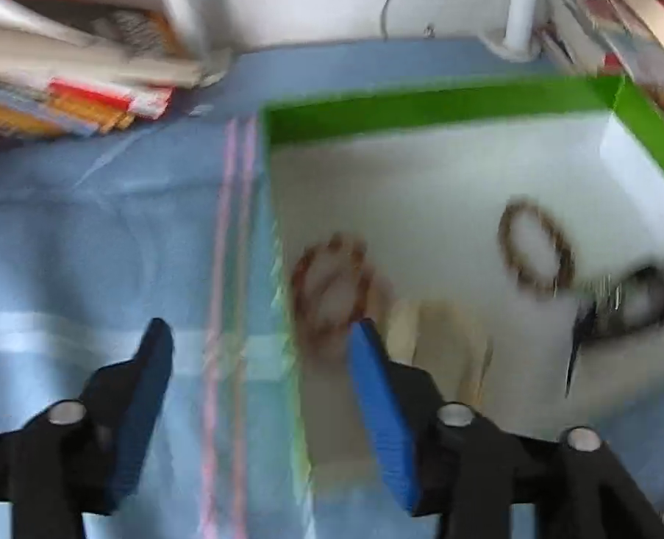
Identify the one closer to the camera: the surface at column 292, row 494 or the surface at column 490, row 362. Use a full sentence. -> Of the surface at column 292, row 494 and the surface at column 490, row 362, the lower depth value goes to the surface at column 292, row 494.
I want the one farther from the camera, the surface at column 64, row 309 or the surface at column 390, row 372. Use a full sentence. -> For the surface at column 64, row 309 versus the surface at column 390, row 372, the deeper object is the surface at column 64, row 309.
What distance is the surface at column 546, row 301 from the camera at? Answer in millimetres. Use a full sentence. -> Along the camera's viewing axis, the surface at column 546, row 301 is 248 mm out.
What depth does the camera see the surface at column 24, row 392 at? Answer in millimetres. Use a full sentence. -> The surface at column 24, row 392 is at a depth of 213 mm.
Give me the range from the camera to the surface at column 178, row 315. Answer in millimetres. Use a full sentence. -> Looking through the camera, the surface at column 178, row 315 is about 249 mm away.
